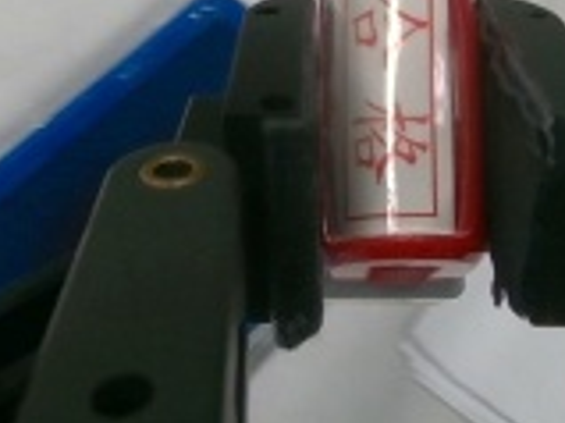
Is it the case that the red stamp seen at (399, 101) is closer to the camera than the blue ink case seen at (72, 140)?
Yes.

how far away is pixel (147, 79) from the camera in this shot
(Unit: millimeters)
Roughly 222 millimeters.

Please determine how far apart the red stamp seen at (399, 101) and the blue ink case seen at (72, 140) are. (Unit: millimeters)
Roughly 137 millimeters.

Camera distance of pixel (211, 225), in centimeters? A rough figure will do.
Roughly 7 centimeters.

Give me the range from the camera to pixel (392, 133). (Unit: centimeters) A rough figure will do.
Roughly 10 centimeters.

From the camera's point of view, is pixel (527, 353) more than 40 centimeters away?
No.

